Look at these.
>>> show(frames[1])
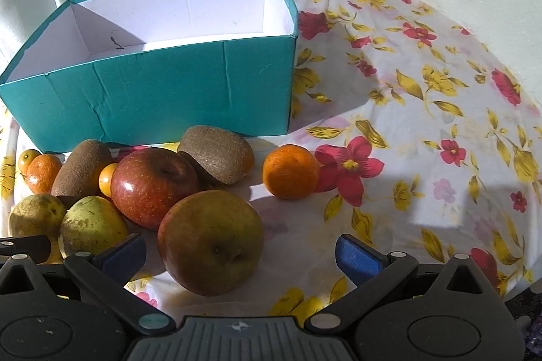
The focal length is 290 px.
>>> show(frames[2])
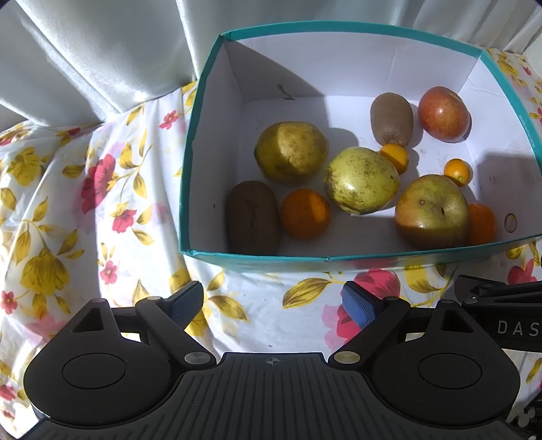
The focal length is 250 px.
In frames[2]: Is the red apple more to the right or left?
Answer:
Right.
